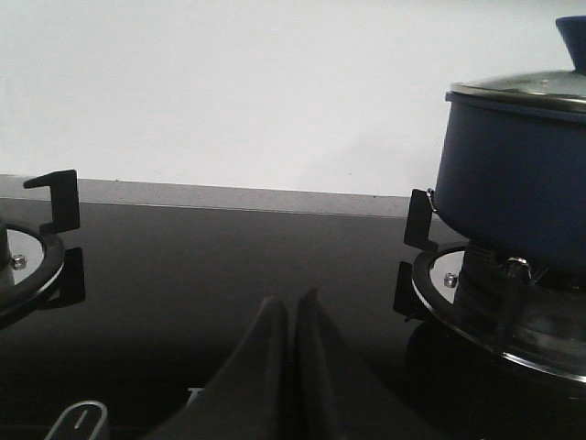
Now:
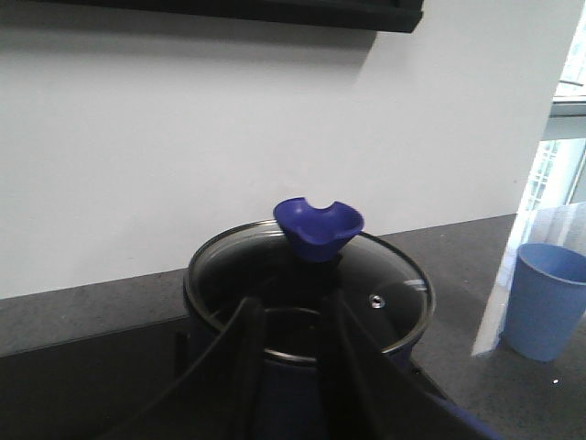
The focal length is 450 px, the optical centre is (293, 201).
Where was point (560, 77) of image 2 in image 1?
out of view
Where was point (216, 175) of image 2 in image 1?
[444, 101]
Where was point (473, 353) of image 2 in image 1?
out of view
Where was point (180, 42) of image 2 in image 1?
out of view
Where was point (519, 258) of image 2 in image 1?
out of view
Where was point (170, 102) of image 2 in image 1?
[414, 18]
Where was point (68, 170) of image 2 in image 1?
[316, 76]
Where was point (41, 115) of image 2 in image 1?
[305, 21]
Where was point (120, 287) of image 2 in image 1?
[339, 197]
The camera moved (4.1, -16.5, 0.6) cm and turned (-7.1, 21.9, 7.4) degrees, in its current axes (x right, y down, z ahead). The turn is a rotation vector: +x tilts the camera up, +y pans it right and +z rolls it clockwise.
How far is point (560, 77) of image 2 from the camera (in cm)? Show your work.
In image 1: out of view, so can't triangulate
Depth by eye: about 74.6 cm
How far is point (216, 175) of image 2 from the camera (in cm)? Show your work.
In image 1: (444, 101)
Lens distortion: small
With the camera's turn undone = (444, 101) rotated by (7.1, -21.9, -7.4) degrees = (252, 39)
Shift in y = 39 - 175 = -136 px
Pixels from centre = 39 - 201 = -162 px
Depth = (focal length * move down - pixels from centre * move ahead) / shift = (450 * (-16.5) - (-162) * 0.6) / (-136) = (-7425 - (-97.2)) / (-136) = -7327.8 / (-136) = 53.9 cm
